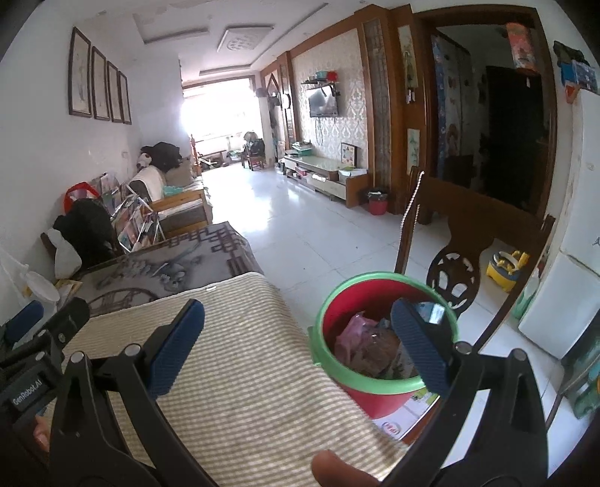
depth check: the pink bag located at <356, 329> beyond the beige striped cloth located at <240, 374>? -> Yes
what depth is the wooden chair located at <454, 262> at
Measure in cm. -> Maybe 49.4 cm.
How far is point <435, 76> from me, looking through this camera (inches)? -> Maybe 56.8 in.
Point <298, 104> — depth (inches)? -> It's about 140.5 in away.
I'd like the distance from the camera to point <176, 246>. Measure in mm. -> Estimated at 721 mm.
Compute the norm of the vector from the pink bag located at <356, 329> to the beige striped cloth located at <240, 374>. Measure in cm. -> roughly 21.6 cm
